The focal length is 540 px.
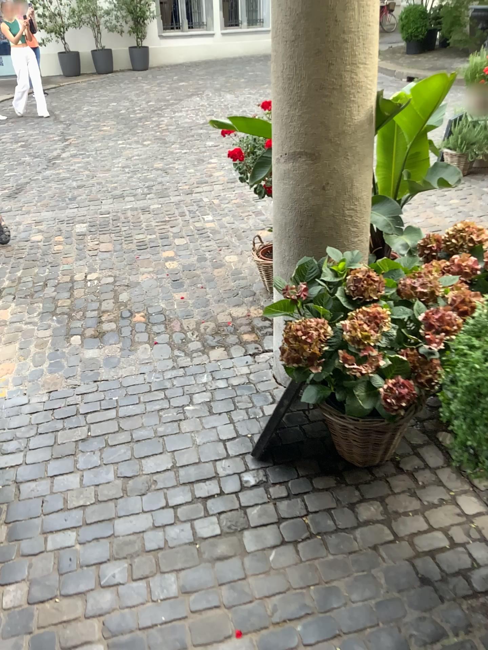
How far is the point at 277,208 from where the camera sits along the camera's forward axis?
2.09 m

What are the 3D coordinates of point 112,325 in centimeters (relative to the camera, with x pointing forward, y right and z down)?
(307, -74, 4)

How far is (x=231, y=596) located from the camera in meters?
1.56

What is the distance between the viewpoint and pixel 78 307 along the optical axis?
10.8ft

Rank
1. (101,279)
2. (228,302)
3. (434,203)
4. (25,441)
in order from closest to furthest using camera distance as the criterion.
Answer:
(25,441), (228,302), (101,279), (434,203)

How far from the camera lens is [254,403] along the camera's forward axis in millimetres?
2365

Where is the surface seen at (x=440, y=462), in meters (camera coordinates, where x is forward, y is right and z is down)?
(1.96, 0.71, 0.52)

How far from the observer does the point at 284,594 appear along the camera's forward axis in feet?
5.12

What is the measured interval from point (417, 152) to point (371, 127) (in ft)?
2.19

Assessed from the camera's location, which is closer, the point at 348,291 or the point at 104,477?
the point at 348,291

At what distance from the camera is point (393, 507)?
5.93 ft

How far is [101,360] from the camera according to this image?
108 inches

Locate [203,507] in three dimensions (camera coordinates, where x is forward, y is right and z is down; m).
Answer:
(1.85, -0.14, 0.65)

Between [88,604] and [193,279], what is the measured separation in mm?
2242

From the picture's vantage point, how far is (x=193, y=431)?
7.27ft

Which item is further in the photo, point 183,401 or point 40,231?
point 40,231

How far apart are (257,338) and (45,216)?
2887 mm

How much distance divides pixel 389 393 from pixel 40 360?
1927 mm

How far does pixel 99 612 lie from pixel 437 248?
1.70m

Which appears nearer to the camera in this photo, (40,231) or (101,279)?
(101,279)

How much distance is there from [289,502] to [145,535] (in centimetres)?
50

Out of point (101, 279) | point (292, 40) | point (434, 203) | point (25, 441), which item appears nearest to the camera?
point (292, 40)

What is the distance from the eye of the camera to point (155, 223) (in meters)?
4.49
